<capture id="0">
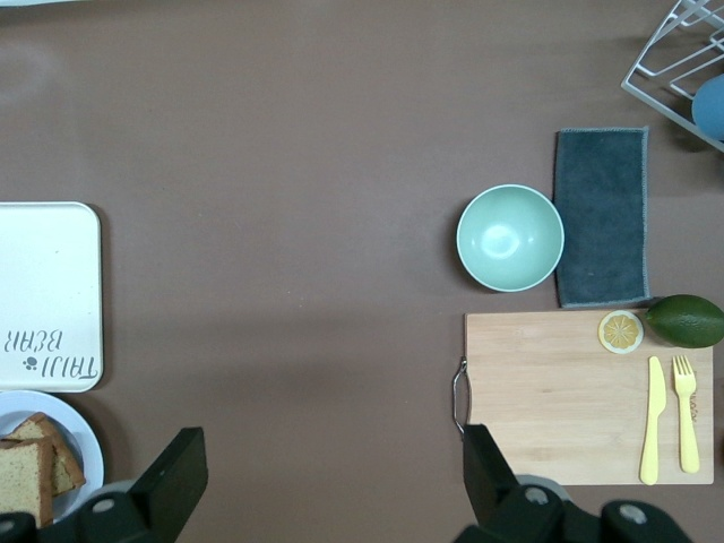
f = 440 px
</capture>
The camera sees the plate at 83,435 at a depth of 586 millimeters.
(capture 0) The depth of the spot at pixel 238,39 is 597 millimeters.
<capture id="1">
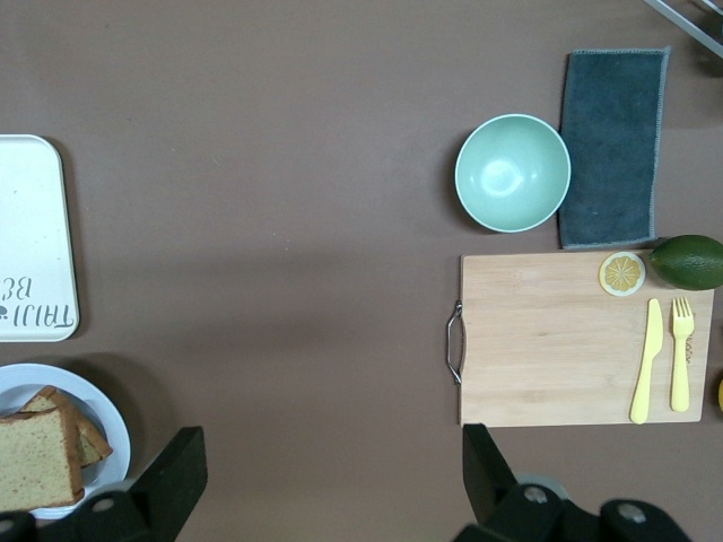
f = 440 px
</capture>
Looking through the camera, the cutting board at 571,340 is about 574 millimeters away.
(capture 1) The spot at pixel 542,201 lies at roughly 522 millimeters from the camera.
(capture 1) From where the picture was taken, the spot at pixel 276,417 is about 602 millimeters away.
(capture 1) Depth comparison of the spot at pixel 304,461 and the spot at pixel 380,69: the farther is the spot at pixel 304,461.
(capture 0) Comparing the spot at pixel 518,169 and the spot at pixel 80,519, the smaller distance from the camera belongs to the spot at pixel 80,519.
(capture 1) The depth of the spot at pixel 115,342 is 585 millimeters.
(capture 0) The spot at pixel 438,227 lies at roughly 596 millimeters from the camera.
